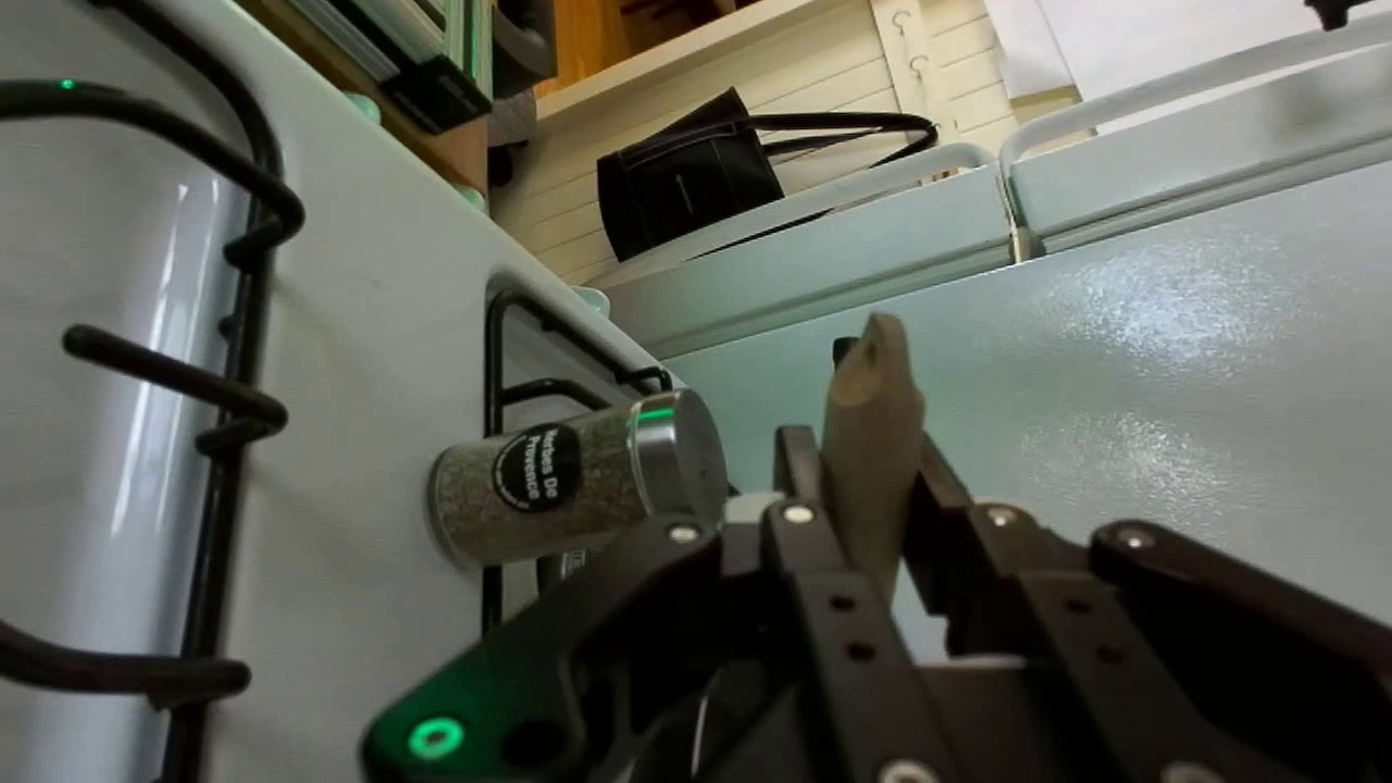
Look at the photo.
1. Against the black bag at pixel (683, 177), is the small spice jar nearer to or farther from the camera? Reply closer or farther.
Closer
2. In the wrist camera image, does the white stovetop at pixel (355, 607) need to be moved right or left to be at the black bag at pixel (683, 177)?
Right
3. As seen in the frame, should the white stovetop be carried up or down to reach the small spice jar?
Up
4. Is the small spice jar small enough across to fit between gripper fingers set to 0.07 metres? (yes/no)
Yes
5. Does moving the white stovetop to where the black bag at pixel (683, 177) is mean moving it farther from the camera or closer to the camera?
Farther
